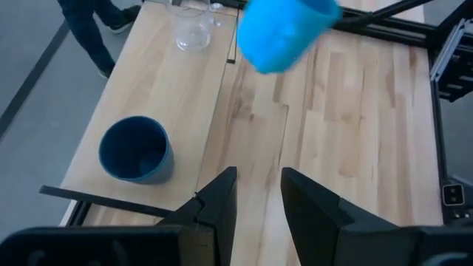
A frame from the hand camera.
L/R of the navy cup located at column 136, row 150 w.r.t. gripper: Left.
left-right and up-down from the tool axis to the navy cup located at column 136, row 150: Left by 0.16 meters; down by 0.08 meters.
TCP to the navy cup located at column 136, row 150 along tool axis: 0.22 meters.
